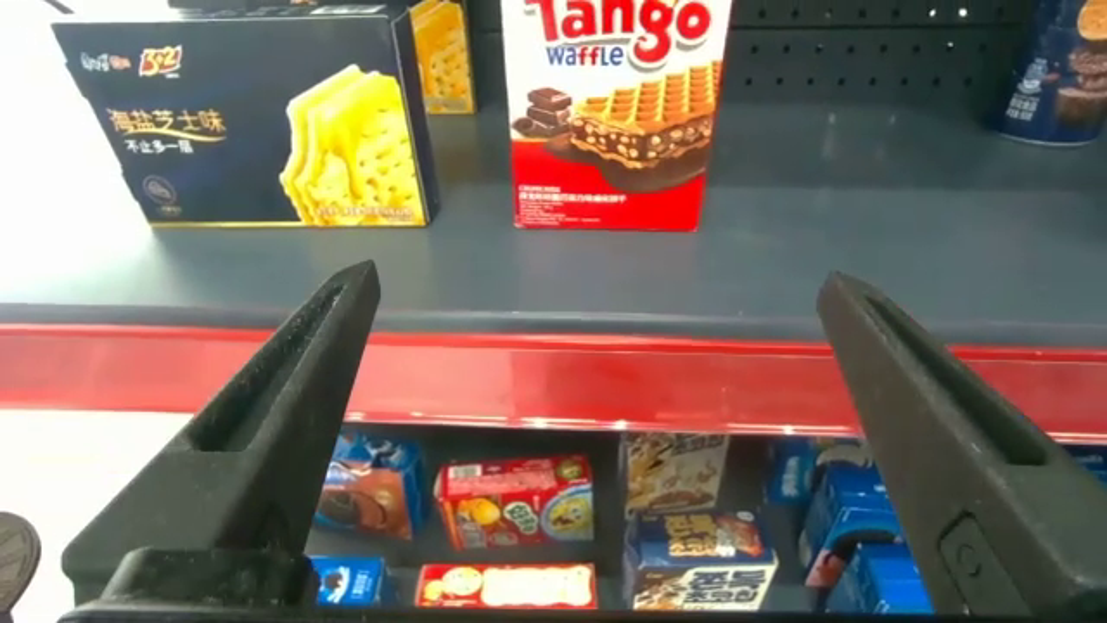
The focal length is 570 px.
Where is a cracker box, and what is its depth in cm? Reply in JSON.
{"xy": [260, 118], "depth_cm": 27.5}
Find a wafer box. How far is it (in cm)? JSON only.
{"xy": [614, 108], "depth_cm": 25.8}
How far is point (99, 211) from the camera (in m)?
0.337
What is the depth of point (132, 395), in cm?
26.7
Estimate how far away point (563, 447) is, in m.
0.602
